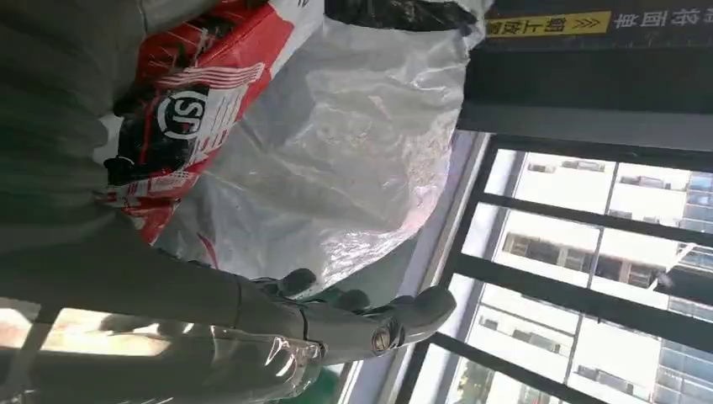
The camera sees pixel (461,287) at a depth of 1.6 m.
